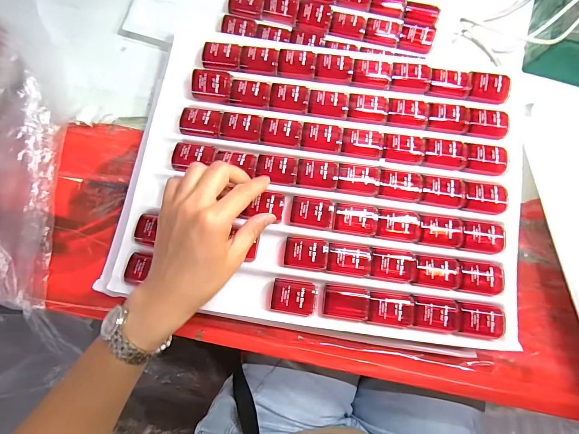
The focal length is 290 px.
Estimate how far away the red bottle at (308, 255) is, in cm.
28.9
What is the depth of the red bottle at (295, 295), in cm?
28.1
